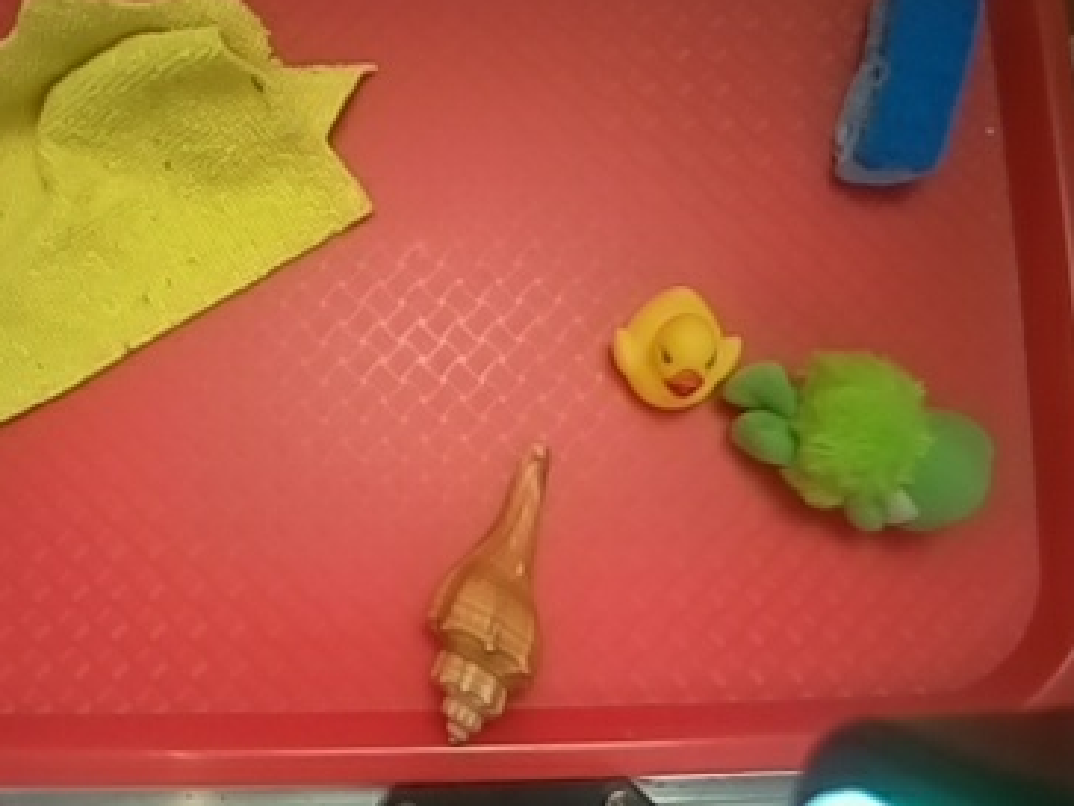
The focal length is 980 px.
<question>Looking at this image, is the green animal placed to the right or the left of the red tray at [166, 580]?</question>
<answer>Right.</answer>
<question>Would the green animal be narrow enough to fit between fingers spread 0.073 metres apart? (yes/no)</question>
<answer>Yes.</answer>
<question>In image coordinates, must the red tray at [166, 580] move up or down to reach the green animal?</question>
<answer>Up.</answer>
